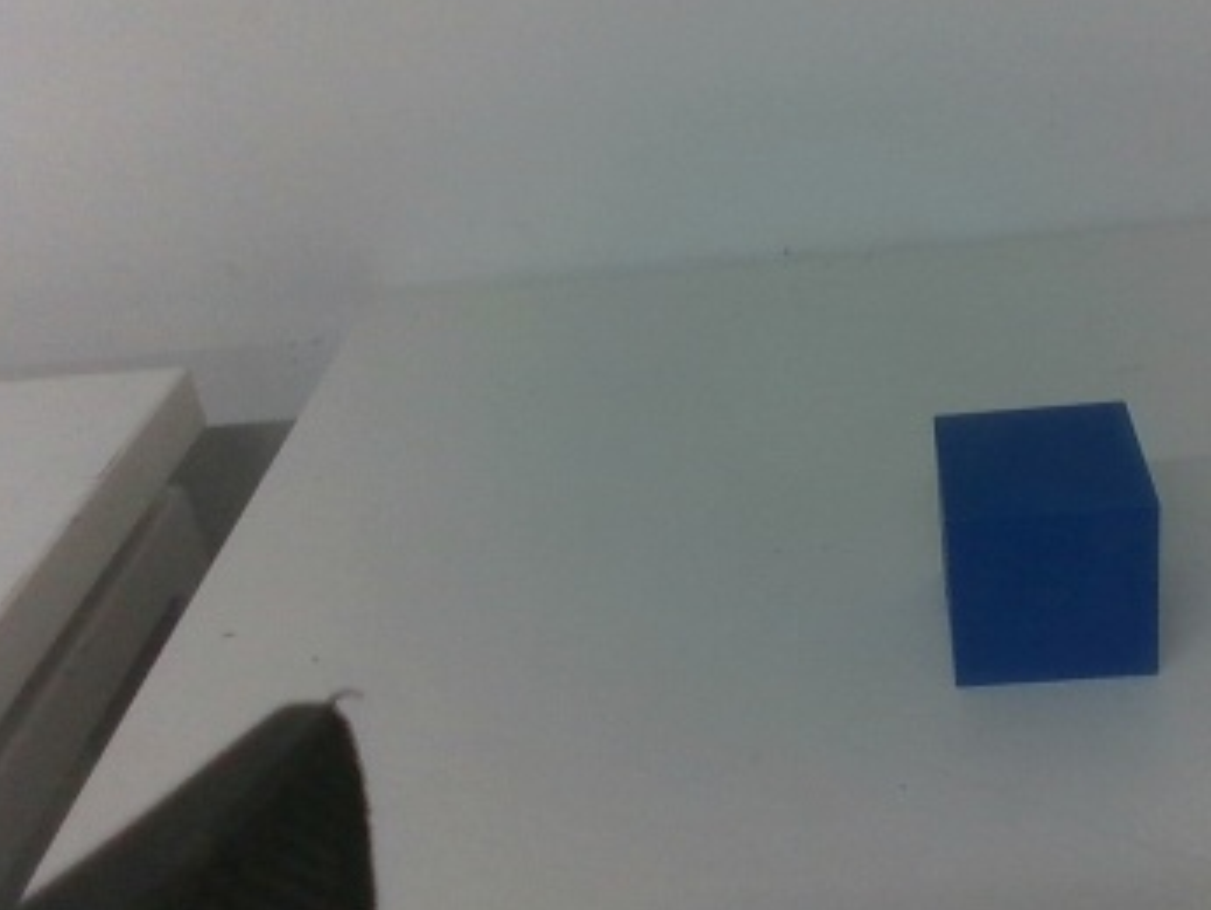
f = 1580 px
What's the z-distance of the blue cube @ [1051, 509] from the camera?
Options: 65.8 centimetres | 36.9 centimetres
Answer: 36.9 centimetres
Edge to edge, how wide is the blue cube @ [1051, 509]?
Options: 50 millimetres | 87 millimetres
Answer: 50 millimetres
